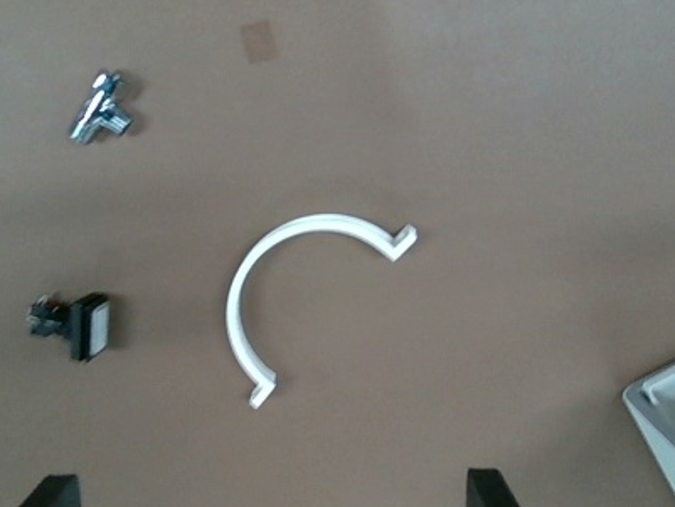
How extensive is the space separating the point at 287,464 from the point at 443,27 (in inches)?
15.53

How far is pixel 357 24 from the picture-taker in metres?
0.499

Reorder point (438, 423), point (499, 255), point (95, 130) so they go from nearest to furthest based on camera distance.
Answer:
1. point (95, 130)
2. point (499, 255)
3. point (438, 423)

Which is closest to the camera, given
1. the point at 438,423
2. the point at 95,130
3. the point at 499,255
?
the point at 95,130

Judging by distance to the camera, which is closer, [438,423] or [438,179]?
[438,179]

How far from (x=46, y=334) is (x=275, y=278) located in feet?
0.641

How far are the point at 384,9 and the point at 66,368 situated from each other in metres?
0.399

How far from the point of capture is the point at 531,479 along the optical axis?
1.970ft

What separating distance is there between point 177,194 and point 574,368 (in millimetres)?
371

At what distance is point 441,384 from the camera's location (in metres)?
0.574

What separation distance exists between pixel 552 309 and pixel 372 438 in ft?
0.635

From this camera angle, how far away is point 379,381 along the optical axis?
572 millimetres

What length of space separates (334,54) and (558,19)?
0.575ft

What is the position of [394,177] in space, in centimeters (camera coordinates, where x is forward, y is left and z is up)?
(52.9, -4.6, 6.1)

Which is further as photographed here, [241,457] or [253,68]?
[241,457]

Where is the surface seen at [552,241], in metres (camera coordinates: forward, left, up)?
(0.546, -0.179, 0.010)

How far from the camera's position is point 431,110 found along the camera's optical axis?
20.34 inches

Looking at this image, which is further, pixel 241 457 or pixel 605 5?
pixel 241 457

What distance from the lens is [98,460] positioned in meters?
0.582

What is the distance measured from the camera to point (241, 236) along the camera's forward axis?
536 millimetres

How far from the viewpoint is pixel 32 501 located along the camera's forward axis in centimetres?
13.5

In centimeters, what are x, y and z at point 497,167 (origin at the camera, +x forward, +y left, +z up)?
(52.9, -12.9, 7.0)

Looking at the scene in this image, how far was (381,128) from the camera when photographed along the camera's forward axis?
0.519 meters
